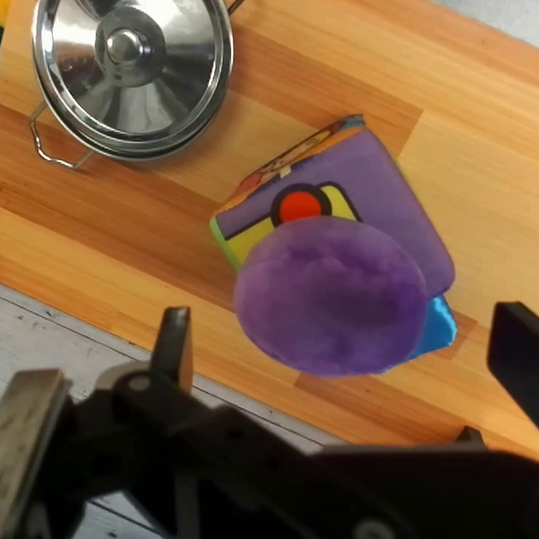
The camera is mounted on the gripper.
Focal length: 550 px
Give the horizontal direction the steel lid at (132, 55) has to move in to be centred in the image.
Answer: right
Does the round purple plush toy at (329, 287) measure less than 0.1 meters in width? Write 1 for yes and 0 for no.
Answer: 1
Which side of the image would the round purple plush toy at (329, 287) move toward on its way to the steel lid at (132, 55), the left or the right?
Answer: left
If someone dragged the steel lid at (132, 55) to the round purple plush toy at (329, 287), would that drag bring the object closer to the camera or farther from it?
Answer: closer
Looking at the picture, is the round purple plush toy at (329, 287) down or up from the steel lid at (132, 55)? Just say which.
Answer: down
